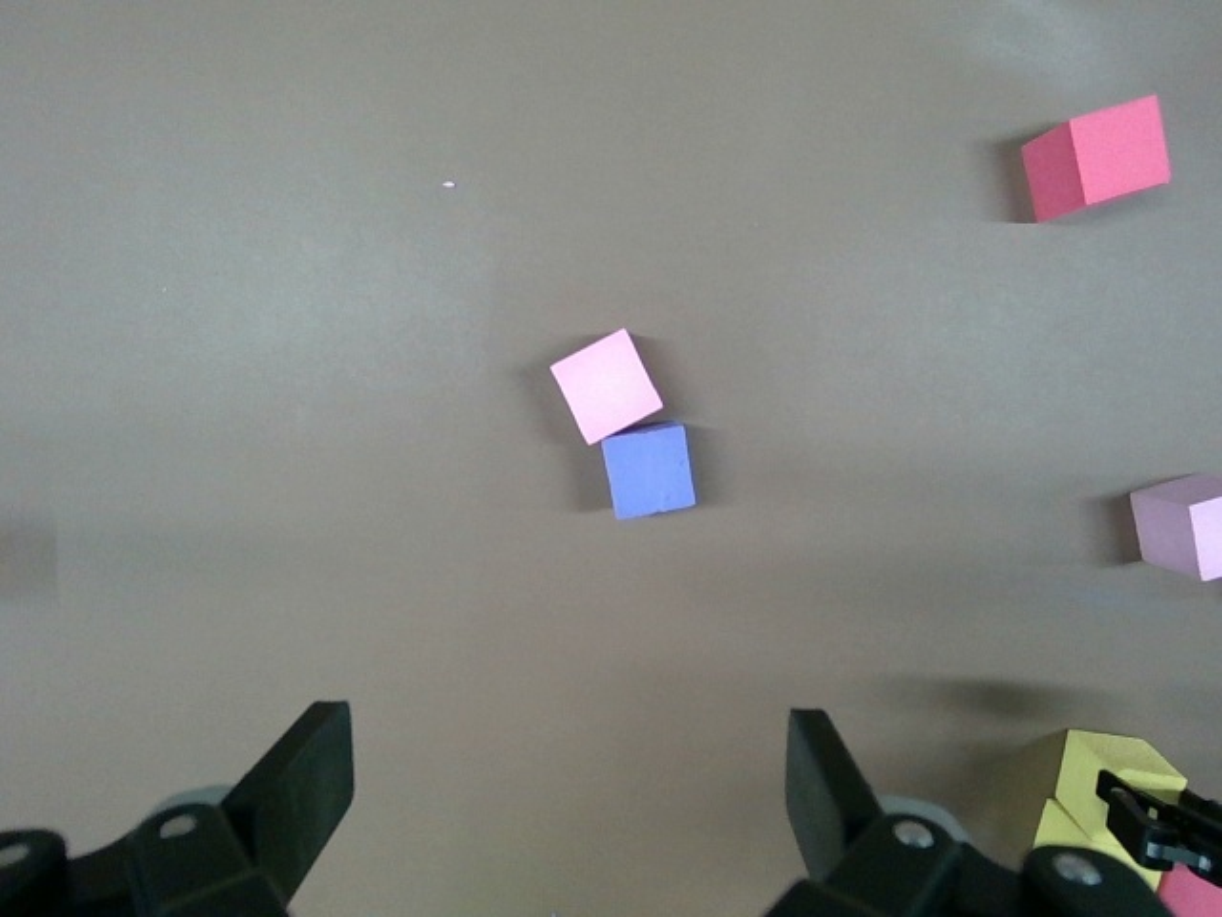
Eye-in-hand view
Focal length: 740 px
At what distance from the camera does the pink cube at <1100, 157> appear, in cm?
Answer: 50 cm
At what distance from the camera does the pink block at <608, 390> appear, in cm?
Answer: 52 cm
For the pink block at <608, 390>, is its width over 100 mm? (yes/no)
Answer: no
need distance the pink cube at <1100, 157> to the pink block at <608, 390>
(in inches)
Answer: 15 in
